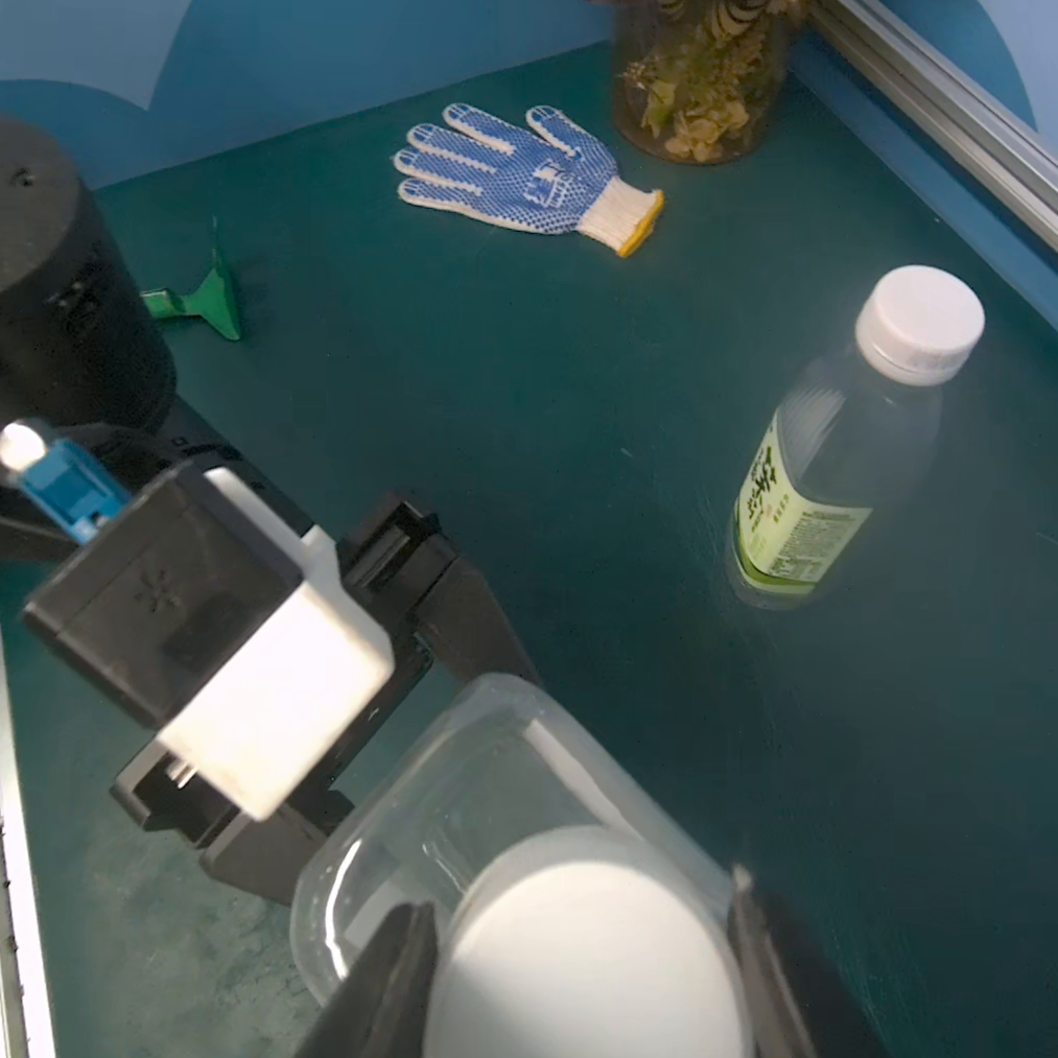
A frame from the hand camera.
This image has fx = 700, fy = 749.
Suppose a calibration error shifted a marker from the blue-dotted work glove to the white bottle cap at (918, 327). In which direction is the shift, right or left?
Answer:
Right.
Turning the picture a quarter turn counterclockwise, is the blue-dotted work glove then above or below the slim bottle at (848, 444)?
Answer:
Below.
If the robot must leave behind whichever item appears nearer the bottom of the photo, which of the slim bottle at (848, 444) or the blue-dotted work glove does it take?
Answer:
The blue-dotted work glove.
Considering only the slim bottle at (848, 444) and the blue-dotted work glove, is the blue-dotted work glove in the background or the foreground?
Answer:
The background.
To hold on to the slim bottle at (848, 444) for as long as possible while panning, which way should the camera go, right or left?
Answer:
Right.
